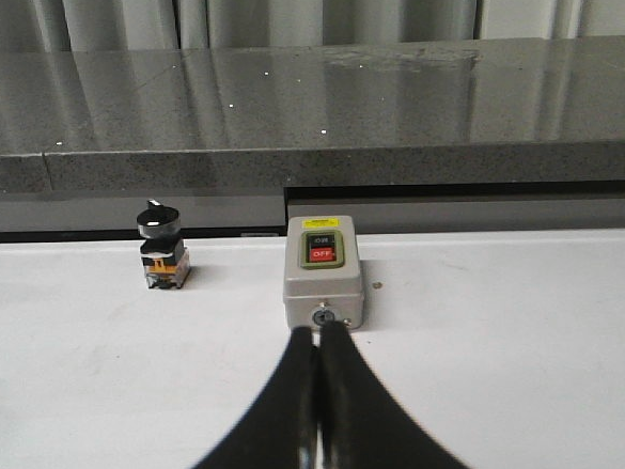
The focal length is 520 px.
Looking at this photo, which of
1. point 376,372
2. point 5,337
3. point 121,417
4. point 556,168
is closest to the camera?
point 121,417

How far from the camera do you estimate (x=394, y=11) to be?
104.4 centimetres

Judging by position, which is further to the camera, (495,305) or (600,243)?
(600,243)

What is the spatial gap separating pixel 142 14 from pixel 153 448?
3.052 ft

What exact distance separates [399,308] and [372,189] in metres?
0.15

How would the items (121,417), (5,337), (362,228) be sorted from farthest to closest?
(362,228)
(5,337)
(121,417)

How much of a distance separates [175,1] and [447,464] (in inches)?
43.97

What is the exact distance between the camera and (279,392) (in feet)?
0.28

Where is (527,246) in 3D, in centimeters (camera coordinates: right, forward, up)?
(20.8, 51.3, -1.1)

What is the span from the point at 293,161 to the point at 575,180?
0.879 feet

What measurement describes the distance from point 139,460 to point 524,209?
0.41 metres

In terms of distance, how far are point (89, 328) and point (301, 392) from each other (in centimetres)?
38.3

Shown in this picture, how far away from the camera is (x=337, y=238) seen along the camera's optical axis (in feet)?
1.40

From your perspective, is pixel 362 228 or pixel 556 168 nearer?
pixel 556 168

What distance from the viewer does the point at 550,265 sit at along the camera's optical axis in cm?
48.1

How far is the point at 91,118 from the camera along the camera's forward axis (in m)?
0.61

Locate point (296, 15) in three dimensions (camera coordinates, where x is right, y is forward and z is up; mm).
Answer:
(-33, 1065, 446)

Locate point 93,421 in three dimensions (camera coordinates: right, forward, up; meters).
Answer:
(-0.138, 0.339, -0.118)

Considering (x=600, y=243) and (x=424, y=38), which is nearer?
(x=600, y=243)

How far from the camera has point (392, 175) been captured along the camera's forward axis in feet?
1.65

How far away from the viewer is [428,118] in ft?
1.87

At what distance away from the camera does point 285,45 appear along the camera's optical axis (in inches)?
43.42

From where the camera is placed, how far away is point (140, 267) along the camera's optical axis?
1.638ft
